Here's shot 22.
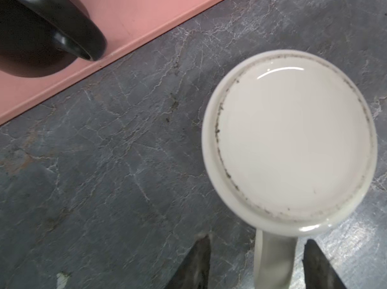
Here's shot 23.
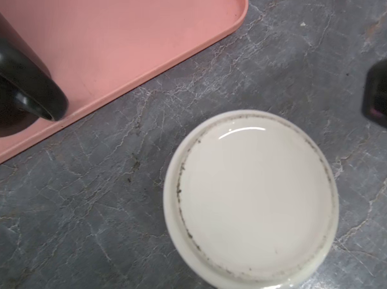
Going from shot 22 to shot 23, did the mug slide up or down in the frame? down
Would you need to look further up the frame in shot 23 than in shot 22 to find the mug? no
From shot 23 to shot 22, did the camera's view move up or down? down
